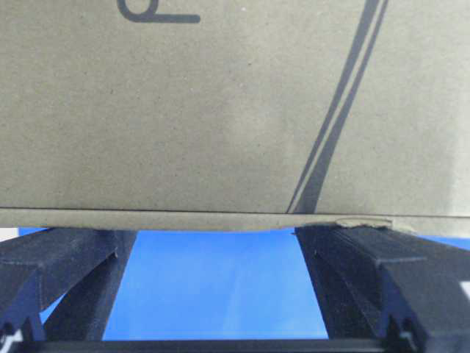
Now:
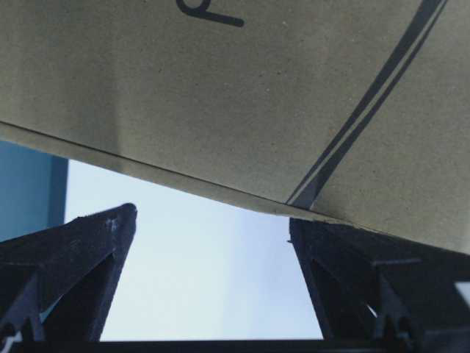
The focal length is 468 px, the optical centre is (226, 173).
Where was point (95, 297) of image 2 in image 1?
on the gripper
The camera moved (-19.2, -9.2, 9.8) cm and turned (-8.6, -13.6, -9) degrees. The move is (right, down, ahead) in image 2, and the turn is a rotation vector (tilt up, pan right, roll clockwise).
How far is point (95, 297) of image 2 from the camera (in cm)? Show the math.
In image 1: it moves with the camera, so can't triangulate
Depth ≈ 12.6 cm
